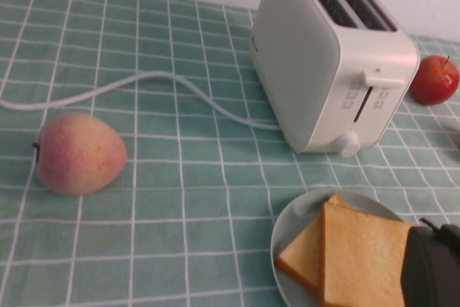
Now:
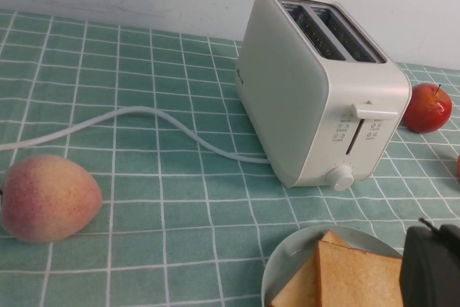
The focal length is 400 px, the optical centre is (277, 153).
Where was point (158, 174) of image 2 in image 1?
[177, 137]
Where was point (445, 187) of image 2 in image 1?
[448, 158]
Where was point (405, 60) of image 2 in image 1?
[417, 32]
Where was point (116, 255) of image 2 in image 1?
[139, 209]
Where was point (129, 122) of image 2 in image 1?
[149, 87]
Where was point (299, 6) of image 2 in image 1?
out of view
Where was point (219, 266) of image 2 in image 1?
[232, 223]
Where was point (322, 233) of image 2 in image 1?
[328, 196]
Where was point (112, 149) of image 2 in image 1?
[134, 112]
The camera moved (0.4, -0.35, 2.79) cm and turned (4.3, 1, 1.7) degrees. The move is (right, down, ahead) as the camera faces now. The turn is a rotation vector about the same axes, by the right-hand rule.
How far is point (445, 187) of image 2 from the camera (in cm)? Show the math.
In image 1: (448, 158)
Lens distortion: small
Corrected for the turn = (448, 158) rotated by (-4.3, -1, -1.7) degrees = (441, 183)
Disparity in x = 441 − 445 = -4 px, too small to triangulate
Depth by eye ≈ 60.6 cm
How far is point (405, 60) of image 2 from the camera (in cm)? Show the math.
In image 1: (417, 32)
Lens distortion: small
Corrected for the turn = (417, 32) rotated by (-4.3, -1, -1.7) degrees = (403, 61)
Disparity in x = 403 − 405 = -2 px, too small to triangulate
Depth by eye ≈ 90.0 cm
